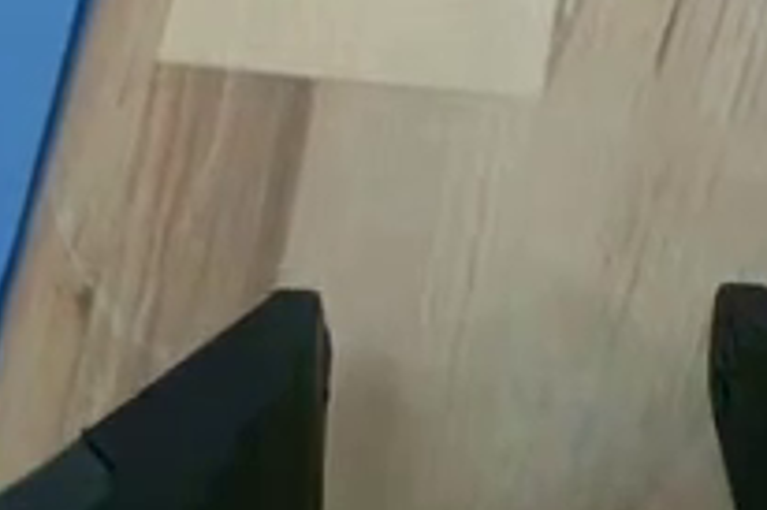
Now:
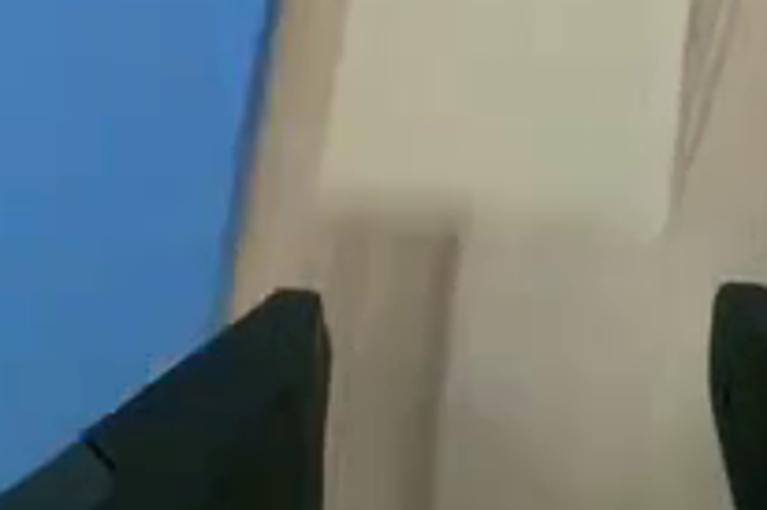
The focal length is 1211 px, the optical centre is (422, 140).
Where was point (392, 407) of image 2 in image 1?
[227, 277]
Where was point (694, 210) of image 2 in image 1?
[571, 76]
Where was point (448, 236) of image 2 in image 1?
[303, 97]
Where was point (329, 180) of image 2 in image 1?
[178, 35]
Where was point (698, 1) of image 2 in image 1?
out of view
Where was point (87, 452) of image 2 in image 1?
on the gripper
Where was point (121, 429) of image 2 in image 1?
on the gripper
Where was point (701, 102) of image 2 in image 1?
out of view
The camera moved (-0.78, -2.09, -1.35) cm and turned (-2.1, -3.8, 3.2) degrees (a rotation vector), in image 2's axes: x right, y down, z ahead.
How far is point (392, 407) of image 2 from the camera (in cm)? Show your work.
In image 1: (227, 277)
Lens distortion: small
Corrected for the turn = (227, 277) rotated by (2.1, 3.8, -3.2) degrees = (316, 240)
Shift in y = 240 - 407 = -167 px
Pixels from centre = 240 - 140 = 100 px
Depth = (focal length · move down - pixels from centre · move ahead) / shift = (1211 · (-2.09) - 100 · (-1.35)) / (-167) = (-2530.99 - (-135)) / (-167) = -2395.99 / (-167) = 14.3 cm
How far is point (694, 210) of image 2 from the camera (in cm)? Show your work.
In image 1: (571, 76)
Lens distortion: small
Corrected for the turn = (571, 76) rotated by (2.1, 3.8, -3.2) degrees = (649, 20)
Shift in y = 20 - 210 = -190 px
Pixels from centre = 20 - 140 = -120 px
Depth = (focal length · move down - pixels from centre · move ahead) / shift = (1211 · (-2.09) - (-120) · (-1.35)) / (-190) = (-2530.99 - 162) / (-190) = -2692.99 / (-190) = 14.2 cm
